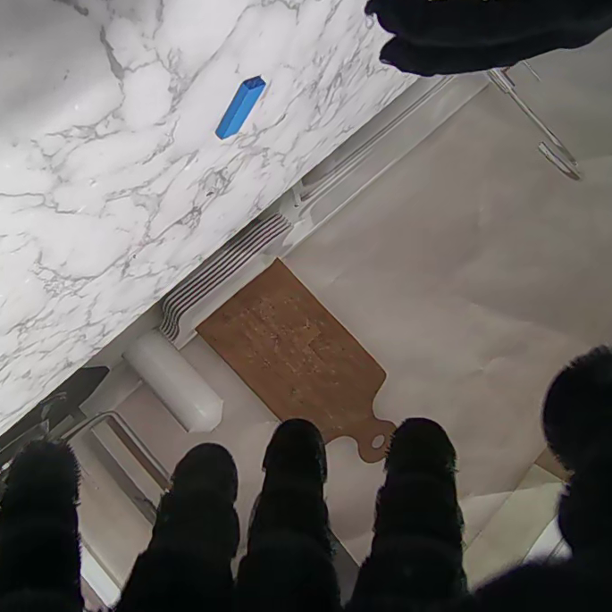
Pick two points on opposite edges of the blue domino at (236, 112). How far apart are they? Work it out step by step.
Real size ≈ 4.7 cm
Opposite edges: (222, 138), (258, 76)
Size in the image = sqrt((258 - 222)^2 + (138 - 76)^2) = 72 px
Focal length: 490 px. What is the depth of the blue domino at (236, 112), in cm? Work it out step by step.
Depth = focal length * real size / size in the image = 490 * 4.7 / 72 = 32.0 cm
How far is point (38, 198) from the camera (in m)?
0.233
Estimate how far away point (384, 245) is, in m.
0.772
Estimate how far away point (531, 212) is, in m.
0.826
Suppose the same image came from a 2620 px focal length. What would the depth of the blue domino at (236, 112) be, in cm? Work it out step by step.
Depth = focal length * real size / size in the image = 2620 * 4.7 / 72 = 171.0 cm
